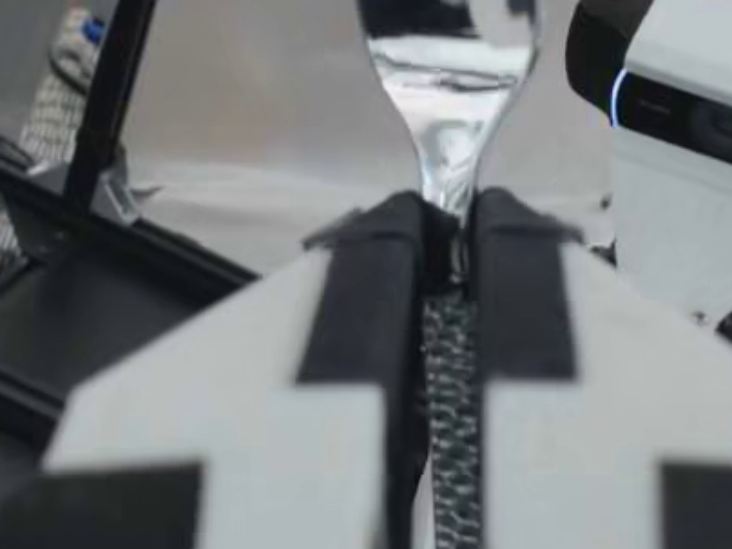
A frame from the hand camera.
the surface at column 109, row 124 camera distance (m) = 0.718
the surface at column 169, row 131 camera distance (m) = 0.756
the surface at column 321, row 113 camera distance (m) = 0.768
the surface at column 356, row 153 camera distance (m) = 0.791
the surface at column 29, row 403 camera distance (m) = 0.600
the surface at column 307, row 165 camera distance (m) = 0.793
